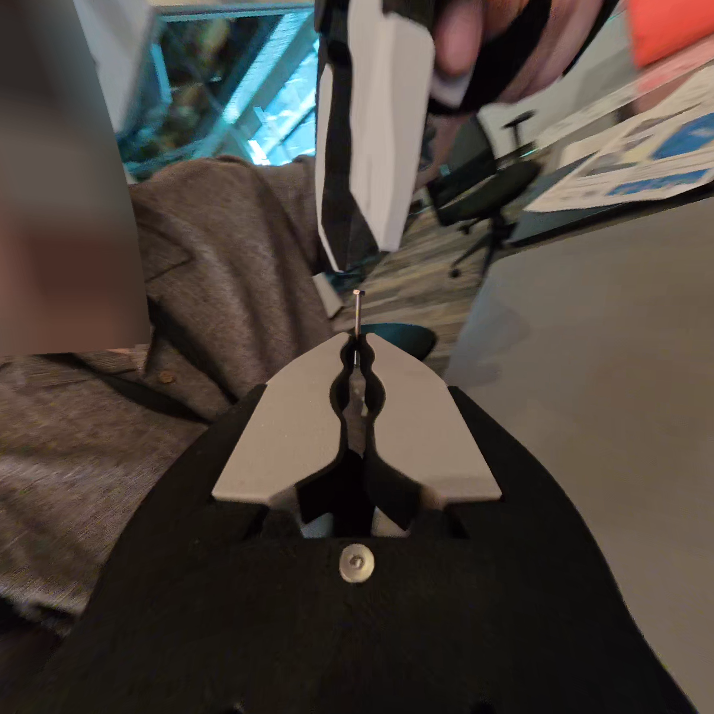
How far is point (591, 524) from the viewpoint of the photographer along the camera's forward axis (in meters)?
0.189

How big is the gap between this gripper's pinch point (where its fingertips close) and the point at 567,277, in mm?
371

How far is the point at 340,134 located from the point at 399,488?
15.1cm

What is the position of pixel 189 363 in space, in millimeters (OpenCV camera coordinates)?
(-150, 5, 267)

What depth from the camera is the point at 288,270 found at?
35.3 centimetres

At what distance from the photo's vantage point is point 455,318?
1.810m

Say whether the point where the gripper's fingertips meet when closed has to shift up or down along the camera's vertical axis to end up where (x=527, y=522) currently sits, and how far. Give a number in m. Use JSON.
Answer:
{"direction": "down", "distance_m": 0.041}

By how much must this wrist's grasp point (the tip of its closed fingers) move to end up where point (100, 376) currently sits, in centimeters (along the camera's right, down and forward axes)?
(-19.2, 2.3, 8.0)

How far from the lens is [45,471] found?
19.5cm

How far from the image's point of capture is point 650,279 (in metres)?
0.309

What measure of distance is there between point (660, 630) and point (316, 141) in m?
0.298

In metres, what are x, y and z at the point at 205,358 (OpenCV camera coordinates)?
(-0.140, 0.001, 0.276)

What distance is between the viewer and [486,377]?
0.327 meters

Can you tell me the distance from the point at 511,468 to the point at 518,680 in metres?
0.039

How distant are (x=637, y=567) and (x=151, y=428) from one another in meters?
0.331

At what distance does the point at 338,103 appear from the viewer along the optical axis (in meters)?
0.133

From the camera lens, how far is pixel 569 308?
1.117 feet

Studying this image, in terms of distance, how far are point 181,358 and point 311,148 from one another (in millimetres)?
5450

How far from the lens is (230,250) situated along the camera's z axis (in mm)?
308

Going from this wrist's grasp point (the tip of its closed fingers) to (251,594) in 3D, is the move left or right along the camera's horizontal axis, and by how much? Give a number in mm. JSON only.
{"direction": "left", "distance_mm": 16}

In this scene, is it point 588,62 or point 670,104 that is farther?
point 588,62

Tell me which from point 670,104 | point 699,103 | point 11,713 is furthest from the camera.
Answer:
point 670,104

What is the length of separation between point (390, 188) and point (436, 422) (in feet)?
0.233

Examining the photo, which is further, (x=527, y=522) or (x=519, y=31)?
(x=519, y=31)

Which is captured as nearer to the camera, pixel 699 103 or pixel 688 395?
pixel 688 395

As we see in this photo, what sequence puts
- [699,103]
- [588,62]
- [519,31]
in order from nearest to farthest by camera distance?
1. [519,31]
2. [699,103]
3. [588,62]

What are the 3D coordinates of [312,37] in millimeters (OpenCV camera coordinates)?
(-557, -4004, 3753)
